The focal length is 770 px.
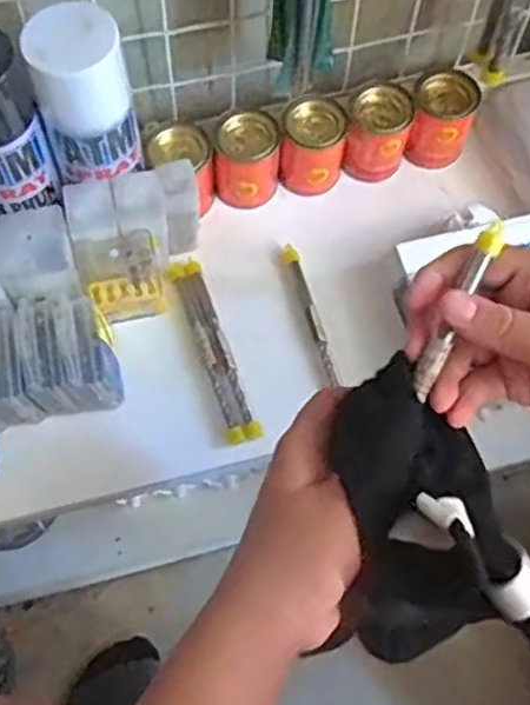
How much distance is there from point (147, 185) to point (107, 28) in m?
0.12

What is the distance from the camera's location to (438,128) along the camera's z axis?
2.099ft

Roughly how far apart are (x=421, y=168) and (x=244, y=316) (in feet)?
0.71

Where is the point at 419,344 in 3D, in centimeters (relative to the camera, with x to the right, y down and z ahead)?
(8.0, -0.4, 40.5)

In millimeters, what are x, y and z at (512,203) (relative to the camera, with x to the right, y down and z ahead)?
(204, -124, 646)

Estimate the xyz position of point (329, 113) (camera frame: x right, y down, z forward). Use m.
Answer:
(0.052, -0.195, 0.630)

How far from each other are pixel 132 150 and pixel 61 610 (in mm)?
565

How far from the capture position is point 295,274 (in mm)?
629

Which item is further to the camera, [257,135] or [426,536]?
[257,135]

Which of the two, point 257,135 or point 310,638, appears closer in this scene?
point 310,638

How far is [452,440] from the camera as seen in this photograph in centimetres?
41.2

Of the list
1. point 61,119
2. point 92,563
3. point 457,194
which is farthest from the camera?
point 92,563

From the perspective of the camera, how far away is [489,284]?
1.337 ft

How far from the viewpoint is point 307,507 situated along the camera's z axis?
0.37 m

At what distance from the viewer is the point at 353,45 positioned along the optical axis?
0.64 metres

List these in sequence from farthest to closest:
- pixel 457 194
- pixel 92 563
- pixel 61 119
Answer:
pixel 92 563 > pixel 457 194 > pixel 61 119

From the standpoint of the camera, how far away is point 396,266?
2.023 feet

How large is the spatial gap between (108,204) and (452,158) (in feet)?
1.00

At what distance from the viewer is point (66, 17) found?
0.47 metres

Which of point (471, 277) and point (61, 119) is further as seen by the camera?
point (61, 119)

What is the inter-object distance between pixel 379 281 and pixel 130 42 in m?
0.27

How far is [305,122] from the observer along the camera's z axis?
63.2 cm

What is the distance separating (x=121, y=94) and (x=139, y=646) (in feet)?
1.93
